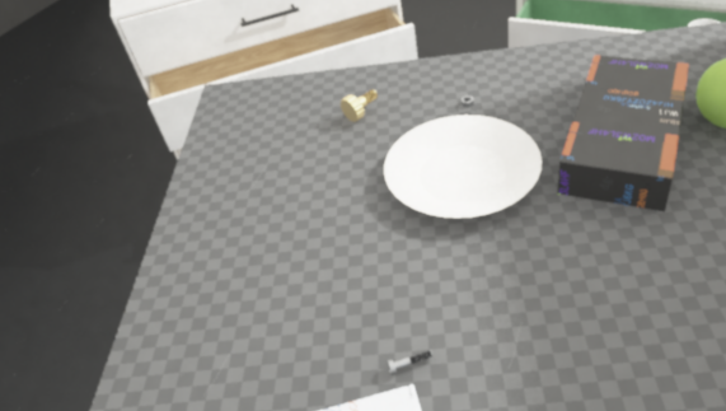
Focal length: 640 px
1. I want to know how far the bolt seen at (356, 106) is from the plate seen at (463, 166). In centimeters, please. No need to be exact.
Approx. 15 cm
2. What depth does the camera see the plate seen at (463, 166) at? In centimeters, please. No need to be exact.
Approx. 63 cm
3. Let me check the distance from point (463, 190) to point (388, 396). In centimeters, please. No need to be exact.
Approx. 27 cm
